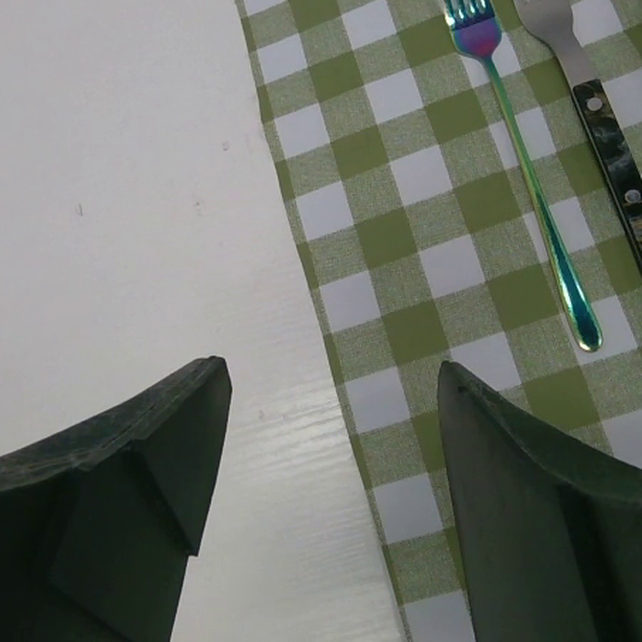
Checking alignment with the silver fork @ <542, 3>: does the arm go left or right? Right.
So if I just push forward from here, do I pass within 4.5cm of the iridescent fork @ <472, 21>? No.
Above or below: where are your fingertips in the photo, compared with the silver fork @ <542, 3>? Below.
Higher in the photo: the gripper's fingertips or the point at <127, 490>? The gripper's fingertips.
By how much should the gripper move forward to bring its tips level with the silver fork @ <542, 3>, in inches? Approx. 8.2in.
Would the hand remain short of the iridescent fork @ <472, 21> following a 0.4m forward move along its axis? No.
